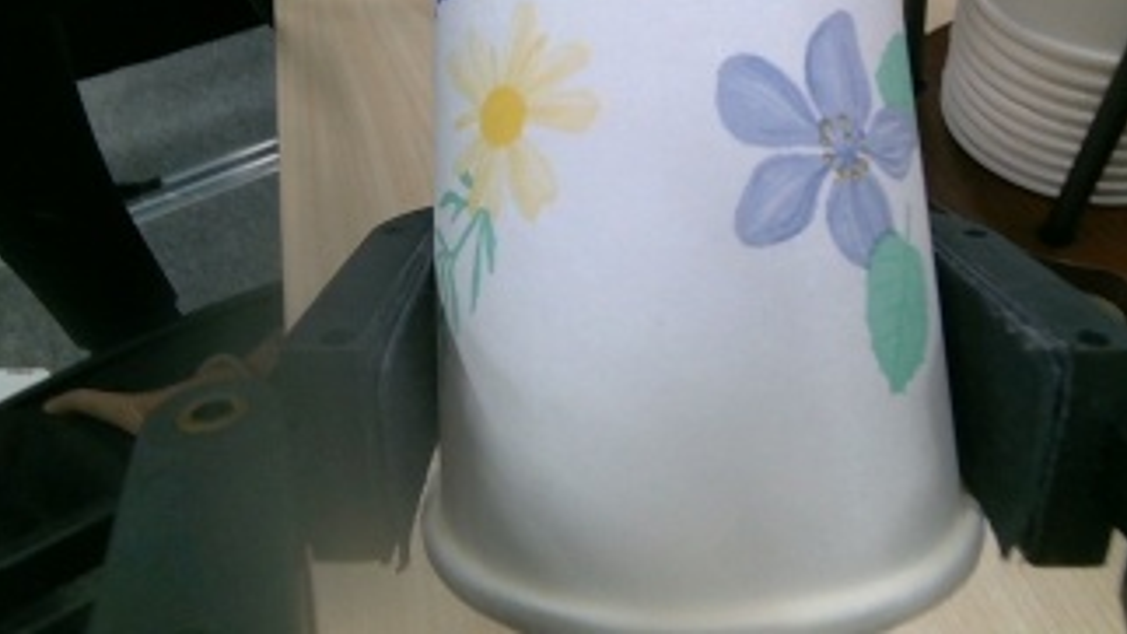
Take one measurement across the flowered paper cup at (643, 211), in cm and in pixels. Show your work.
Actual size: about 4.2 cm
Edges: (439, 211), (925, 211)
Apparent size = 925 - 439 = 486 px
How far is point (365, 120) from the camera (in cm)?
28.4
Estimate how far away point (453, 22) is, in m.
0.068
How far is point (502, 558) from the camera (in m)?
0.062
